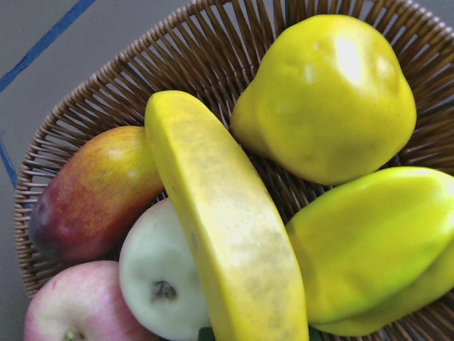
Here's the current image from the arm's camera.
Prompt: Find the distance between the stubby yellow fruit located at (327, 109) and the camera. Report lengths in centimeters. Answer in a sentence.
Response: Its depth is about 12.7 cm.

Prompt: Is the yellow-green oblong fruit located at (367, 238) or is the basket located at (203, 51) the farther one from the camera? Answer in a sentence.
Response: It would be the basket.

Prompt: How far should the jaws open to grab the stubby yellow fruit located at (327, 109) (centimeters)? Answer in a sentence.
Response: That'd be about 7.1 cm.

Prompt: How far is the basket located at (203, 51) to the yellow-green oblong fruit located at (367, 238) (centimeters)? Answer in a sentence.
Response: I get 14.0 cm.

